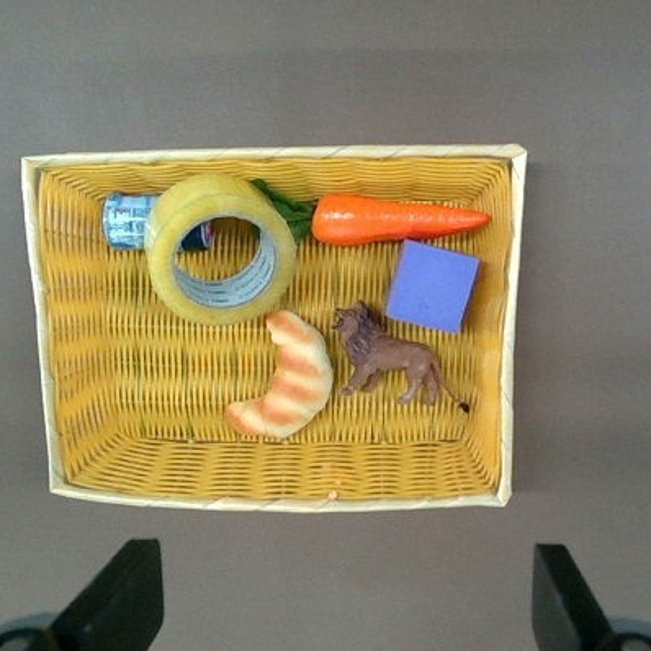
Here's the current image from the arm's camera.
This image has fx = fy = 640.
In the picture, is moving to the tape from the centre a move away from or towards the left edge?
towards
Suppose a grasp at the current spot misses the tape. Seen from the camera, which side of the empty grasp is the tape on, left or right?
left
